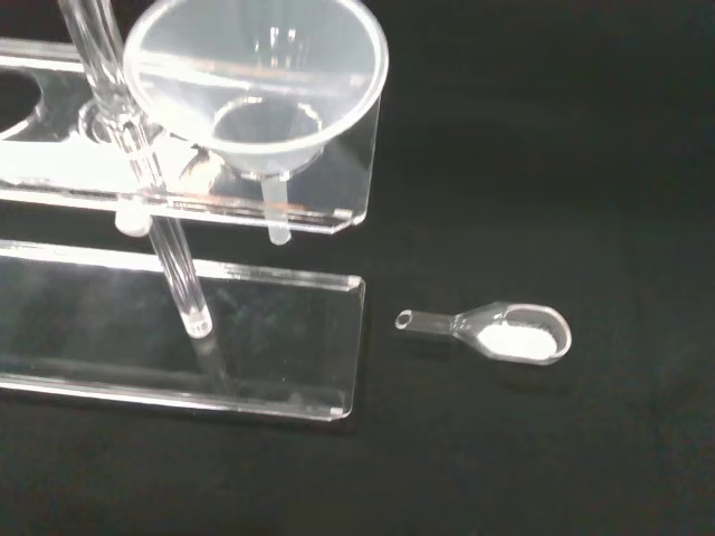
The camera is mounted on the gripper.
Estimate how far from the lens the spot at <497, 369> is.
421 millimetres

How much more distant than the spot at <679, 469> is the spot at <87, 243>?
64 millimetres

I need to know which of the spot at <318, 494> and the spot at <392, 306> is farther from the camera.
The spot at <392, 306>

